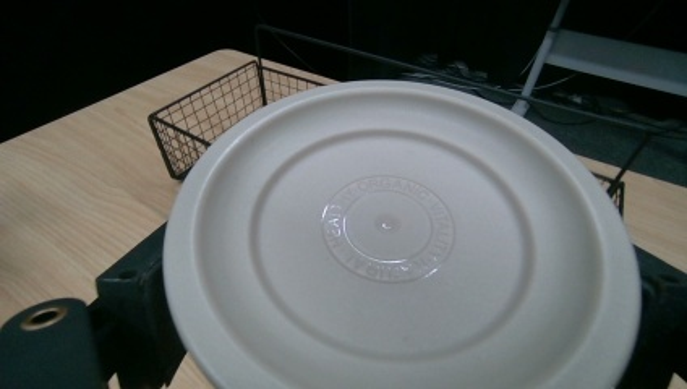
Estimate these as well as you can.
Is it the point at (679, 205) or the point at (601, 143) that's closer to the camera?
Pretty sure it's the point at (679, 205).

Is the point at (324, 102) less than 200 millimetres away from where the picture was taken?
yes

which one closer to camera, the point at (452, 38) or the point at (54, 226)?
It's the point at (54, 226).

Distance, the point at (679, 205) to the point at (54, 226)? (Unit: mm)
About 614 millimetres apart.

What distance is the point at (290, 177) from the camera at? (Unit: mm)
It's roughly 83 millimetres from the lens.

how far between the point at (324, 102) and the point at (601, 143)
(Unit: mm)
It comes to 1874 millimetres.

